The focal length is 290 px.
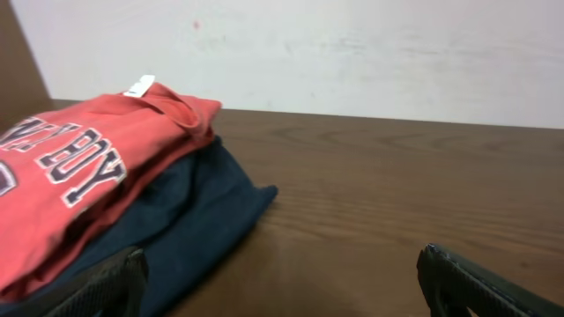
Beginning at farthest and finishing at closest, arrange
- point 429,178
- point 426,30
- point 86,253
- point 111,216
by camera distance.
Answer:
point 426,30, point 429,178, point 111,216, point 86,253

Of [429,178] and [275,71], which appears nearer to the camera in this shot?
[429,178]

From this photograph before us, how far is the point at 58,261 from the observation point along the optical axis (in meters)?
0.20

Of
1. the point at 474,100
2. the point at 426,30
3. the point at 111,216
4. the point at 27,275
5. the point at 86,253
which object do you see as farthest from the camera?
the point at 474,100

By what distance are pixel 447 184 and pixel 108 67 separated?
680 mm

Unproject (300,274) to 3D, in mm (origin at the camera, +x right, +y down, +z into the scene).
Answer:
(17, 115, 284)

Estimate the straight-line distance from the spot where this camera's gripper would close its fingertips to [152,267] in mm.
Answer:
177

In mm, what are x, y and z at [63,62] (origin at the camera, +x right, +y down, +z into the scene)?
(-470, -207, 603)

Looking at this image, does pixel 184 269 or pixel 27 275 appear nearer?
pixel 27 275

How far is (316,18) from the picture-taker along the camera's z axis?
0.52m

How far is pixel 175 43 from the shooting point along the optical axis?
56.4 cm

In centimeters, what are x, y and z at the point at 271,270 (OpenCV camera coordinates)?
(-1.2, 11.2, 28.6)

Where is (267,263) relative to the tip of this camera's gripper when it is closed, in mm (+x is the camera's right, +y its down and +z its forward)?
(-16, 73, 197)

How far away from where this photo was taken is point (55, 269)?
0.20 meters

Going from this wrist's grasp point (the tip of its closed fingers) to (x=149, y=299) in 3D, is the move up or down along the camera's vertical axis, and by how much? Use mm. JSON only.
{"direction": "down", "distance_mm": 74}

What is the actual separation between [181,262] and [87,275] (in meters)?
0.18

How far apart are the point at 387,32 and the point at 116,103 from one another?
47.1cm

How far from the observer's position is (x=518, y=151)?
1.702 ft

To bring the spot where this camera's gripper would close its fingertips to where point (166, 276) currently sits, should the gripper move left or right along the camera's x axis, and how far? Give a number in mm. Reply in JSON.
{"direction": "left", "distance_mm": 94}

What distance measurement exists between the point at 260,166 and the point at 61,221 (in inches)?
10.87

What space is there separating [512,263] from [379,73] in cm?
38.6

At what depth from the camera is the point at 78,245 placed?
208 mm

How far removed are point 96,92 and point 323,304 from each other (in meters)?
0.65

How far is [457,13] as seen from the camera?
19.70 inches

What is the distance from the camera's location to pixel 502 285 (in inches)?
2.55

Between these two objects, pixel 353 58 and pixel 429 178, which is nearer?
pixel 429 178

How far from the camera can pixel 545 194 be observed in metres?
0.41
